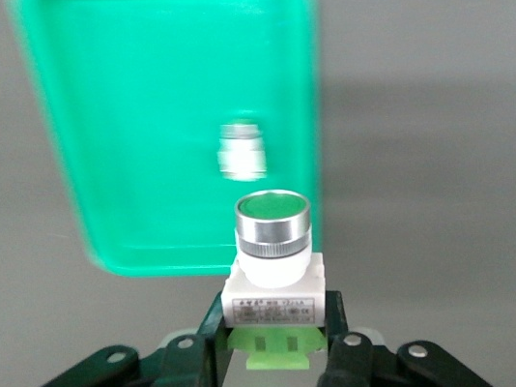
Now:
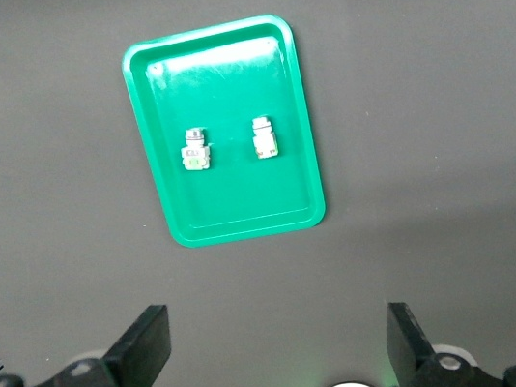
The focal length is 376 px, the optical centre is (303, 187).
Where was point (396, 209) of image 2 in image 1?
[400, 256]
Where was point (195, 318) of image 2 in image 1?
hidden
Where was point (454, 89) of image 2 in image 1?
[513, 122]
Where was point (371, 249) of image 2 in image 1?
[359, 296]
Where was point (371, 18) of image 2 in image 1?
[429, 0]
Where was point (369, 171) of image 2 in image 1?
[377, 209]
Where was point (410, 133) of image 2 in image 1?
[440, 170]
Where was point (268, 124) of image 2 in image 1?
[250, 134]
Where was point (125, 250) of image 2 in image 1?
[27, 263]
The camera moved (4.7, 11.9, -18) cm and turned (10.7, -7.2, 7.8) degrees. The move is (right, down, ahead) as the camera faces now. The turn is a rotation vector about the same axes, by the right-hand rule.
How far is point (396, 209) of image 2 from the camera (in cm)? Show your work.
Match in image 1: (400, 256)
Lens distortion: small
With the camera's turn undone = (400, 256) rotated by (-10.7, 7.2, -7.8) degrees = (474, 318)
Shift in y = 318 - 209 = 109 px
Pixels from centre = 318 - 187 = 131 px
Depth = (focal length · move down - pixels from centre · move ahead) / shift = (376 · 11.9 - 131 · (-18)) / 109 = (4474.4 - (-2358)) / 109 = 6832.4 / 109 = 62.7 cm
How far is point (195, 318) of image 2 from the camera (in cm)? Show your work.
Match in image 1: hidden, so can't triangulate
Depth ≈ 69.6 cm
